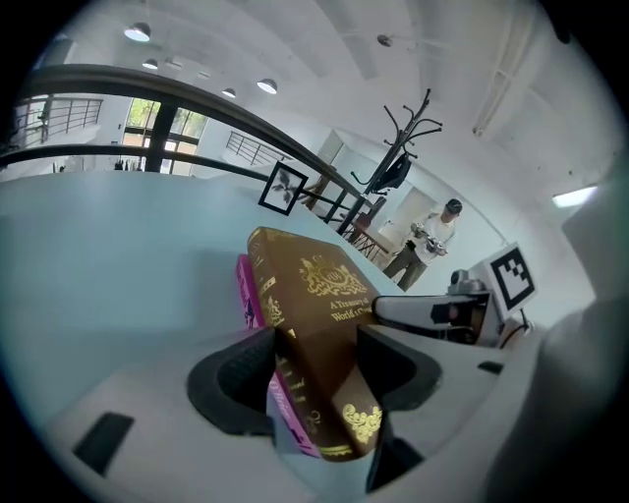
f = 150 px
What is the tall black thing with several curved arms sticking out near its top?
A coat stand
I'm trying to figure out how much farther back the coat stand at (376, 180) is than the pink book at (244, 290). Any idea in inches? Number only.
24.6
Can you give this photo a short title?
Gripper Reaching for Books
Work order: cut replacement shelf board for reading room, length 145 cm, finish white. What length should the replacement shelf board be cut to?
145 cm
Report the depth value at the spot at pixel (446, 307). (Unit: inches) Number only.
4.4
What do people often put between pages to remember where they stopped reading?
A bookmark
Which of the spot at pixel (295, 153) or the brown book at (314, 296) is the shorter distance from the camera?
brown book at (314, 296)
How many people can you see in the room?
I can see one person.
